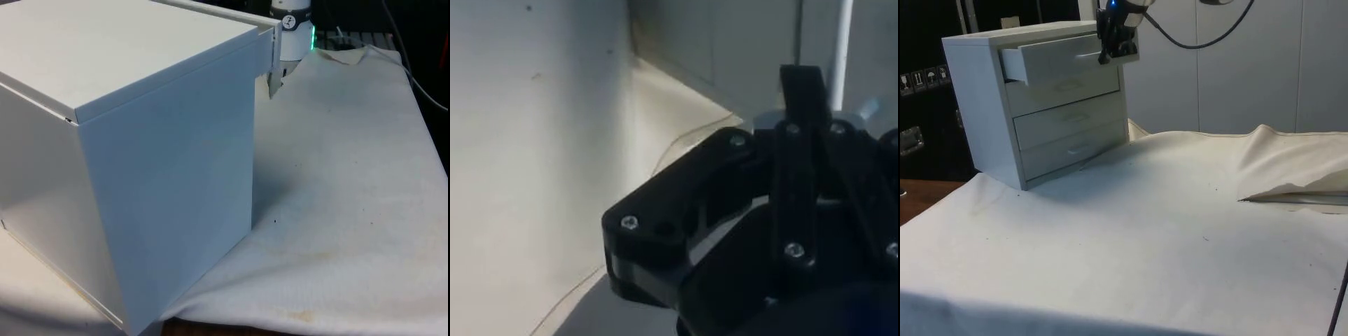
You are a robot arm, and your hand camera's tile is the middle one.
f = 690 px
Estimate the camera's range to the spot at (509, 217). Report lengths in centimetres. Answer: 55.4 centimetres
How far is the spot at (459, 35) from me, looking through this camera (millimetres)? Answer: 456 millimetres
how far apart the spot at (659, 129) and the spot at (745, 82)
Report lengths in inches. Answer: 6.6 inches
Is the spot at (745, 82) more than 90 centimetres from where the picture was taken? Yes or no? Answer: no
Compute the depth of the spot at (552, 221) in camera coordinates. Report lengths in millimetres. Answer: 583 millimetres
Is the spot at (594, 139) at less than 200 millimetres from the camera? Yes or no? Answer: no
